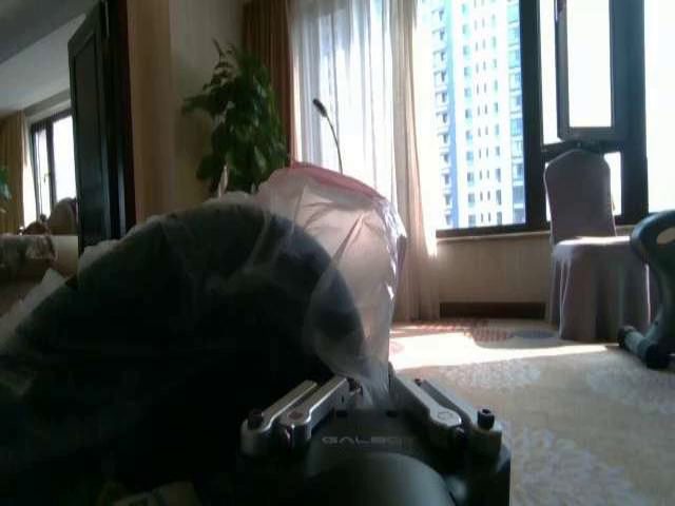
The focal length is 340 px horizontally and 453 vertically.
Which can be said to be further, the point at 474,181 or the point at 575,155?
the point at 474,181

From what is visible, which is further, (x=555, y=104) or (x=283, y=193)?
(x=555, y=104)

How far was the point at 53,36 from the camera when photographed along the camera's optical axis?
3538 millimetres

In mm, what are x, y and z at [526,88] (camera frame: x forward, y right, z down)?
(2641, 1446, -1006)

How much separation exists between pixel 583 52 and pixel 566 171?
2.311ft

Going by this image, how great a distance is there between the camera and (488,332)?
7.344 ft

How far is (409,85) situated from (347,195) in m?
2.817

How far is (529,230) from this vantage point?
8.597 feet

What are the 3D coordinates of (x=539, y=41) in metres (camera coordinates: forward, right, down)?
(2.604, 1.525, -1.260)

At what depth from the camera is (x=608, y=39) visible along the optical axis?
2.401 metres

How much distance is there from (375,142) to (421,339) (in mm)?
1384

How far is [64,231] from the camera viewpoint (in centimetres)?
382.8

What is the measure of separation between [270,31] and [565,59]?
8.133 ft

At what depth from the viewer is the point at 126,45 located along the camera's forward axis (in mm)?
2676

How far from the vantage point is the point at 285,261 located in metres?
0.207

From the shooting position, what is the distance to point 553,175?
93.83 inches

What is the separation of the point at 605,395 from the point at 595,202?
141.7 centimetres

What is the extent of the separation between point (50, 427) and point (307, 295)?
0.461 ft

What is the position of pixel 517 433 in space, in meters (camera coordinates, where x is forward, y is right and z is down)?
(1.060, 0.550, 0.405)

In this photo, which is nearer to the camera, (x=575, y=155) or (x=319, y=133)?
(x=575, y=155)

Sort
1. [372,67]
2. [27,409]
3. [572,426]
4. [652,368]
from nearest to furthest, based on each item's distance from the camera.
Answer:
[27,409]
[572,426]
[652,368]
[372,67]

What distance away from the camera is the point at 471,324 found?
8.150 ft

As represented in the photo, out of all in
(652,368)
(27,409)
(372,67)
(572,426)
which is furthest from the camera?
(372,67)
